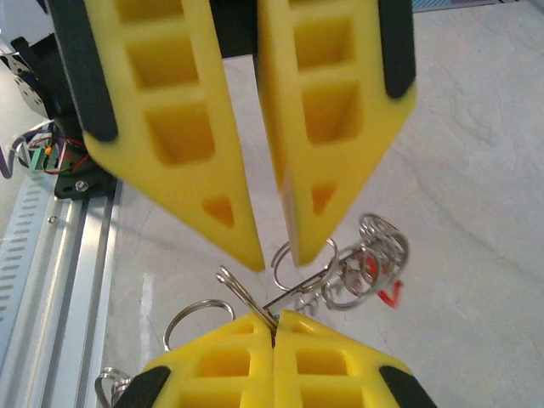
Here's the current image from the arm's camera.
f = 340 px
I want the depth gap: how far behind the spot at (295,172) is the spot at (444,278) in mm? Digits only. 267
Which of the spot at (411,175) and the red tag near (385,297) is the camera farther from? spot at (411,175)
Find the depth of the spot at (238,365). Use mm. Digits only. 72
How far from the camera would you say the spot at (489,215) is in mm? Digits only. 364
